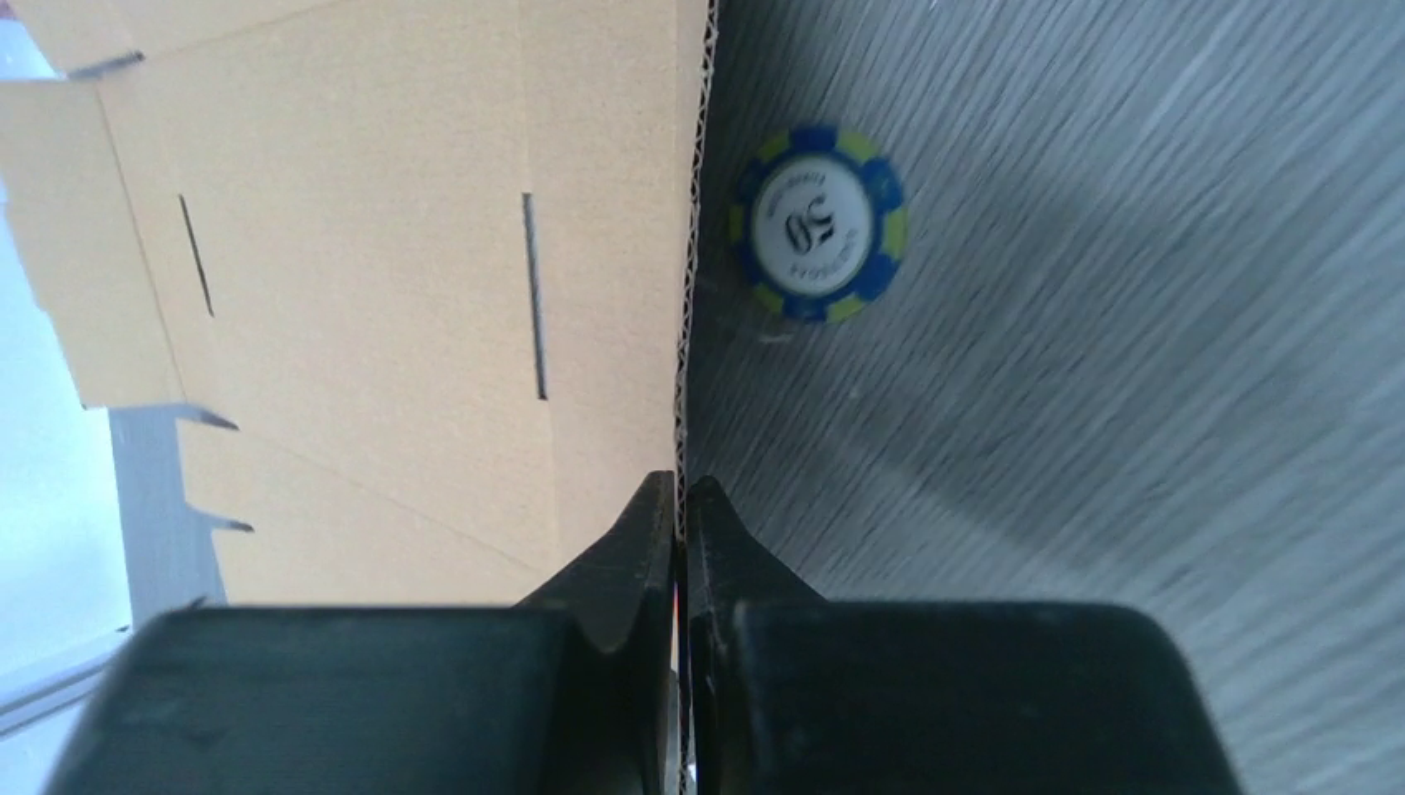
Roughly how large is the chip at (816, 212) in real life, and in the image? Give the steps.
True size ≈ 4.0 cm
Endpoints: (816, 126), (816, 322)
Apparent size = 322 − 126 = 196 px
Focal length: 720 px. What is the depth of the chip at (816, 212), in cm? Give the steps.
Depth = focal length × true size / apparent size = 720 × 4.0 / 196 = 14.7 cm
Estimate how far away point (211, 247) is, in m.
0.338
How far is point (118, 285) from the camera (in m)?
0.402
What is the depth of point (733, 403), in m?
0.174
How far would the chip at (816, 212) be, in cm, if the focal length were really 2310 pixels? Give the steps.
Depth = focal length × true size / apparent size = 2310 × 4.0 / 196 = 47.1 cm
